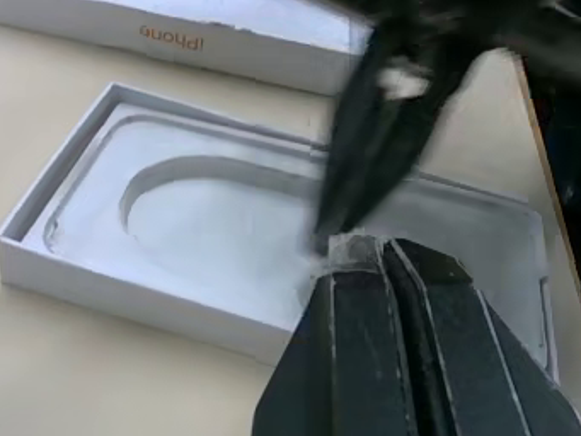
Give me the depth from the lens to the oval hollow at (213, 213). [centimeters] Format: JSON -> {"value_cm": 24.7}
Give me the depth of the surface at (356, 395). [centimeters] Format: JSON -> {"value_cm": 6.2}
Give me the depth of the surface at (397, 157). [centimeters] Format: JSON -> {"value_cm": 19.7}
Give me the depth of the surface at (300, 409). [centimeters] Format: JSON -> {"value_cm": 6.3}
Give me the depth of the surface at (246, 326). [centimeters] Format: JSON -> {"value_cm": 19.8}
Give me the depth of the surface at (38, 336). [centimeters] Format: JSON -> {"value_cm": 20.1}
